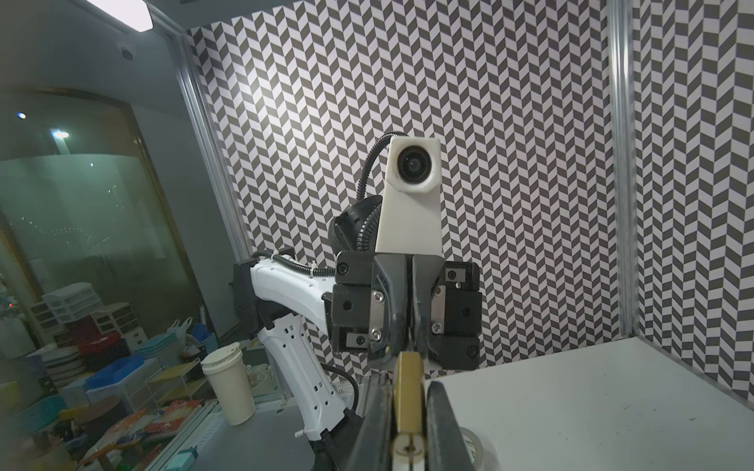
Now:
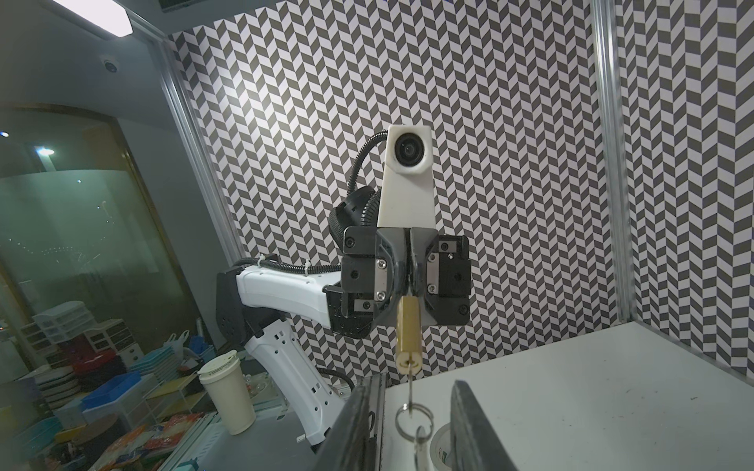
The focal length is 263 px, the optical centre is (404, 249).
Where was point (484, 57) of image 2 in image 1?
[497, 65]
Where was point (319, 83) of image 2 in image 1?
[332, 83]
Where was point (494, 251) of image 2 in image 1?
[498, 259]
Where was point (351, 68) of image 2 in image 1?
[365, 70]
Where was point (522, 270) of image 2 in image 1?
[526, 279]
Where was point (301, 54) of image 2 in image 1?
[315, 54]
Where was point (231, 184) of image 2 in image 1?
[241, 179]
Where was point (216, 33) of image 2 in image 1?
[233, 30]
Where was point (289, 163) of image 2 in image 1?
[299, 161]
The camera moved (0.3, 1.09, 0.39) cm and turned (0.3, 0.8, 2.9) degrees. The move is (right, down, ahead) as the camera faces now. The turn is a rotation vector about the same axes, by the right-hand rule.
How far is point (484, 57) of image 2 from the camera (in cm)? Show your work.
Match in image 1: (497, 65)
Lens distortion: small, but non-square pixels can throw off triangulation
Estimated depth ≈ 62.2 cm
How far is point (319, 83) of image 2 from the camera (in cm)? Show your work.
Match in image 1: (332, 83)
Lens distortion: small, but non-square pixels can throw off triangulation
Estimated depth ≈ 62.4 cm
